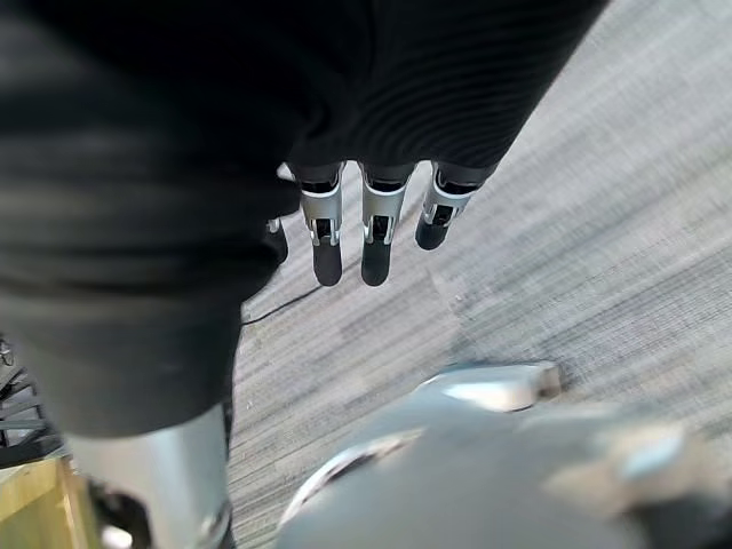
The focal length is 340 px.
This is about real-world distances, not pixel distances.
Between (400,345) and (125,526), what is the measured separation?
537mm

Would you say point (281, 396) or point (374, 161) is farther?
point (281, 396)

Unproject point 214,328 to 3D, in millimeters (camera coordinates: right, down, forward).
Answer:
(-23, 6, 55)

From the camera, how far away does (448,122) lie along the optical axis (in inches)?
2.65

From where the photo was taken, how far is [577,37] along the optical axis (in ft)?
0.184

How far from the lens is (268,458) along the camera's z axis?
2.201ft

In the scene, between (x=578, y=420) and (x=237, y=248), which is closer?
(x=237, y=248)

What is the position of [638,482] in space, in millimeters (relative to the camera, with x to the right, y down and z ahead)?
(158, 108, 189)

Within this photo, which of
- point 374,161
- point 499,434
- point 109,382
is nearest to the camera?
point 109,382

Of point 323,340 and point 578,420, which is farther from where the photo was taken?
point 323,340

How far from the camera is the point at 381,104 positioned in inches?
2.31

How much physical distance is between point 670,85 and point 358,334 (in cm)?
58.4

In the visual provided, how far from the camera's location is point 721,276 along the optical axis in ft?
1.362

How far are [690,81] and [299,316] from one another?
2.288 feet

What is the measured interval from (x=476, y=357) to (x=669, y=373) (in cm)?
23.2

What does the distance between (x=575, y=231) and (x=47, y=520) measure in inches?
34.59

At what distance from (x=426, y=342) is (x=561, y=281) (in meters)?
0.216

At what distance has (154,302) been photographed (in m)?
0.047

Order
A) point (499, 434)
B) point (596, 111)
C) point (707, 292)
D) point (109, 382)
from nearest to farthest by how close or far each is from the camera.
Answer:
1. point (109, 382)
2. point (499, 434)
3. point (707, 292)
4. point (596, 111)

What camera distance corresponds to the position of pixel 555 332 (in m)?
0.485

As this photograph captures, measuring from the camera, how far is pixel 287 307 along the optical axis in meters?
0.692

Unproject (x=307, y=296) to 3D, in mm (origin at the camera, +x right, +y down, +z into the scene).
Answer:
(-98, 14, 675)

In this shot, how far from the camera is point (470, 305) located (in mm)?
539
